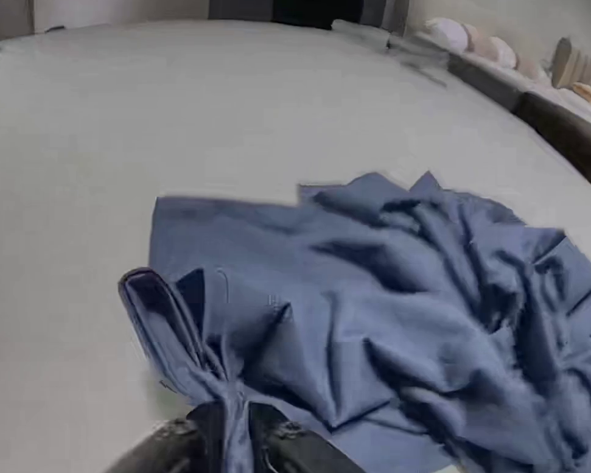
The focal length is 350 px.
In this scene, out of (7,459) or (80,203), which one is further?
(80,203)

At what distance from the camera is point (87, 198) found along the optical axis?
24.9 centimetres

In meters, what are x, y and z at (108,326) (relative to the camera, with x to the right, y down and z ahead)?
(-0.106, 0.051, 0.173)

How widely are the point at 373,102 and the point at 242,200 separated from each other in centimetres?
37.3

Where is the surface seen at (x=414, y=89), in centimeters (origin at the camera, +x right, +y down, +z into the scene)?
(26.5, -32.1, 69.6)

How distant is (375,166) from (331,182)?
7.3 centimetres

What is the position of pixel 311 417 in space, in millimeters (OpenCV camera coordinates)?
(10, 83, 145)

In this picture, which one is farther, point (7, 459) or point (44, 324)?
point (44, 324)

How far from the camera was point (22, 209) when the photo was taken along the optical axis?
22.6cm

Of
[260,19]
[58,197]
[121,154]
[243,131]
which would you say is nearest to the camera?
[58,197]

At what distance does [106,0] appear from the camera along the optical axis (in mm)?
1880

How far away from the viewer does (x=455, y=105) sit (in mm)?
686

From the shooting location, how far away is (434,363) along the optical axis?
16.4 cm

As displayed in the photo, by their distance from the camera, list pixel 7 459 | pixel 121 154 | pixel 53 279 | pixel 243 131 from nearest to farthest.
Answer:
pixel 7 459 → pixel 53 279 → pixel 121 154 → pixel 243 131

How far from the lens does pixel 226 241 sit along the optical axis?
0.225 meters

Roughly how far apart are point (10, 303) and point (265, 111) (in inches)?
14.13

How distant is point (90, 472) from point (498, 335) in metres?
0.248

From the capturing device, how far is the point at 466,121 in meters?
0.614

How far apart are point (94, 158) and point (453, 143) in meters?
0.481

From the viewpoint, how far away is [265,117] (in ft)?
1.358

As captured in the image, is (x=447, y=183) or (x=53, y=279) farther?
(x=447, y=183)

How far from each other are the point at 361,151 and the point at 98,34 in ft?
2.902

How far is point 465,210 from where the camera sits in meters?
0.265
